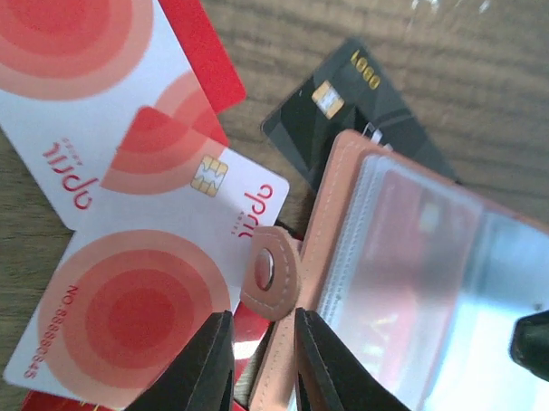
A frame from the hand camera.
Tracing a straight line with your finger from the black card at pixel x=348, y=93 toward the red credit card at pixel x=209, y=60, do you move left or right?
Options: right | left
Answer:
left
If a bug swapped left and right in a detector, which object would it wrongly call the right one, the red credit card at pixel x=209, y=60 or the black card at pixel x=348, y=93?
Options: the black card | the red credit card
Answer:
the red credit card
